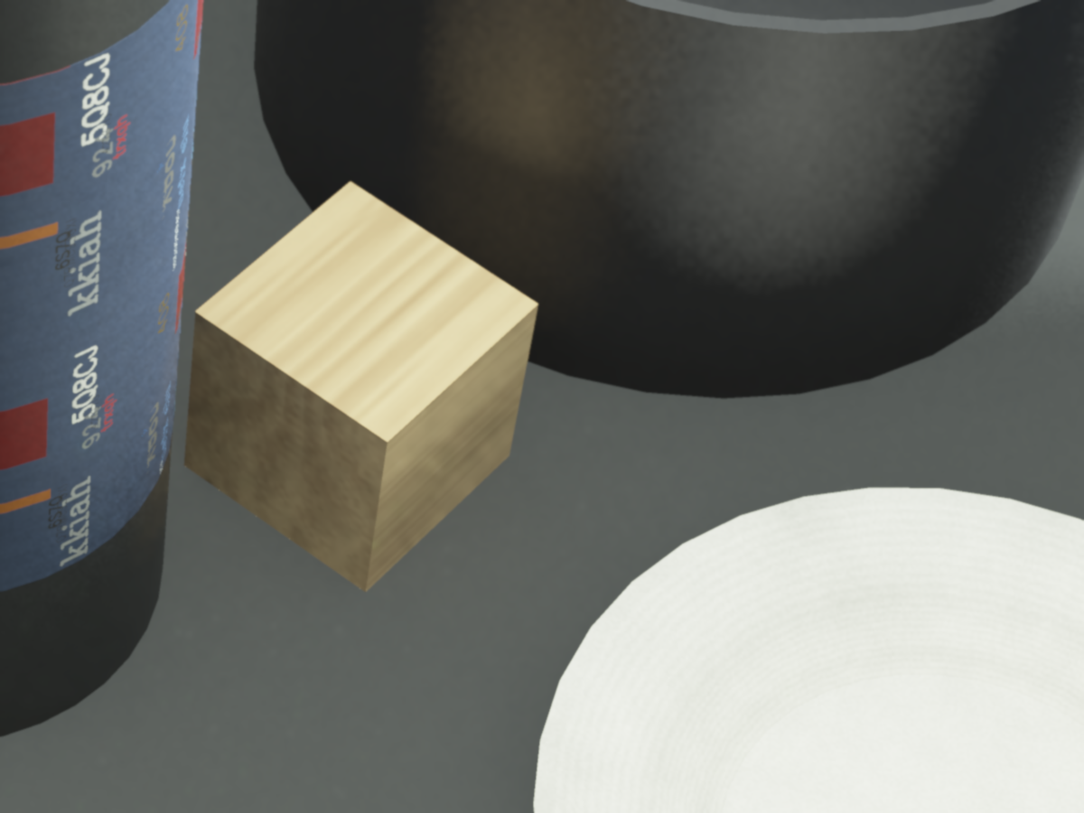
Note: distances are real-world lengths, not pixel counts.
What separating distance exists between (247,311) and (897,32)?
116 millimetres

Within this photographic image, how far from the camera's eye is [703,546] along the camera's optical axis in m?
0.578

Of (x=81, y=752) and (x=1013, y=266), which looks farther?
(x=1013, y=266)

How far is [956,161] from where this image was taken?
584mm

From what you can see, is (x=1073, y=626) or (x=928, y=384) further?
(x=928, y=384)

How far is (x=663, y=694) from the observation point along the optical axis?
22.12 inches

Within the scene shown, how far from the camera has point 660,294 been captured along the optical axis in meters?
0.598

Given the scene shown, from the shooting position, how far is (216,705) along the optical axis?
0.563 m

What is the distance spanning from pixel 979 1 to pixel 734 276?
12.8cm

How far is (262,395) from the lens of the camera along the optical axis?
56.6cm

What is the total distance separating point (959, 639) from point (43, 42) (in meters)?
0.217

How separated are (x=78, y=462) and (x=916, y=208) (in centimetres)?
16.2

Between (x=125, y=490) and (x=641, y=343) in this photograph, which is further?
(x=641, y=343)

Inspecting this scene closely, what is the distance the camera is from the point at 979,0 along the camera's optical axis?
27.27 inches

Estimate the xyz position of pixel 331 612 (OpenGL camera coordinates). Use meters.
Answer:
(-0.036, -0.035, -0.578)

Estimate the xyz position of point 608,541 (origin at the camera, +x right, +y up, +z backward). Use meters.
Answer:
(0.012, -0.024, -0.596)

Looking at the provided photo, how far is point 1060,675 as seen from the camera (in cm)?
58.1
